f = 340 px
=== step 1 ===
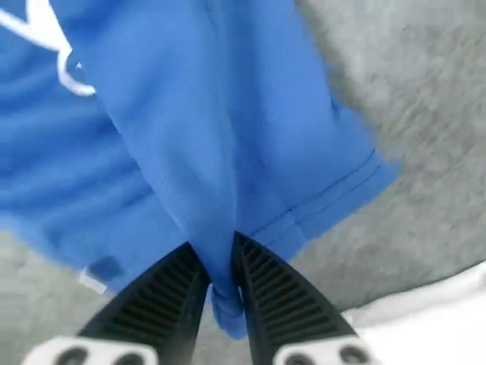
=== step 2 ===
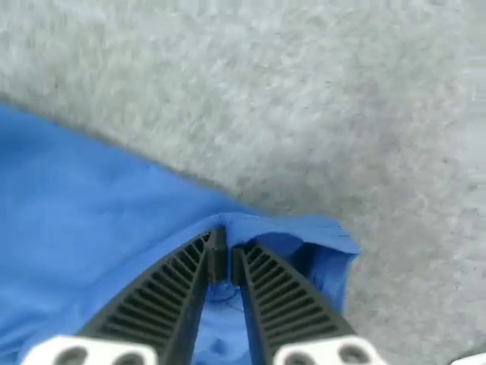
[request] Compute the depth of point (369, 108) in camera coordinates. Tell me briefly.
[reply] About 0.254 meters.
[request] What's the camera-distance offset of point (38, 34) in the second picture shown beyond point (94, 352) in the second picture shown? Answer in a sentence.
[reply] Point (38, 34) in the second picture shown is 0.140 meters farther back.
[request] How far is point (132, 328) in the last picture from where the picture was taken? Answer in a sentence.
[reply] That's 0.083 meters.
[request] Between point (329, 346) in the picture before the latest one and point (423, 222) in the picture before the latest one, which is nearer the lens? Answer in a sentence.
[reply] That's point (329, 346) in the picture before the latest one.
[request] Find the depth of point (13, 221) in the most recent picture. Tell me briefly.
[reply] Somewhere near 0.204 meters.
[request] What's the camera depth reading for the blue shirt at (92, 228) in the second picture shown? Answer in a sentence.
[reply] That's 0.203 meters.
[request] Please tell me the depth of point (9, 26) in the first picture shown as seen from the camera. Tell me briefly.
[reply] Somewhere near 0.138 meters.
